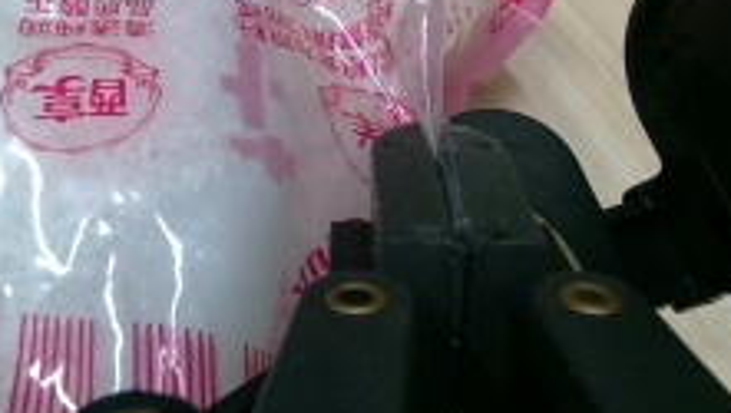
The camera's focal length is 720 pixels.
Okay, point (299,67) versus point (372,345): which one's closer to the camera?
Point (372,345).
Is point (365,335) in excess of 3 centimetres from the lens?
Yes.
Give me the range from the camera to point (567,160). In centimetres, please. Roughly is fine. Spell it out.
Twelve centimetres.
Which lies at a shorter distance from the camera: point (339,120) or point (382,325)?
Point (382,325).
